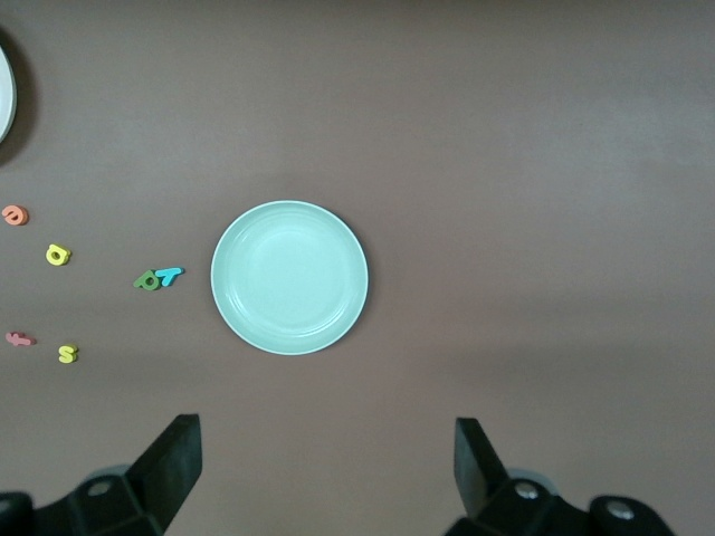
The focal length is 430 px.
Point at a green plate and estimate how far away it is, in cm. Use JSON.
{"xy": [289, 277], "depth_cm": 56.5}
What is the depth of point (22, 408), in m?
0.606
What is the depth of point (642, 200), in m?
0.547
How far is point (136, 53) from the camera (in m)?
0.533
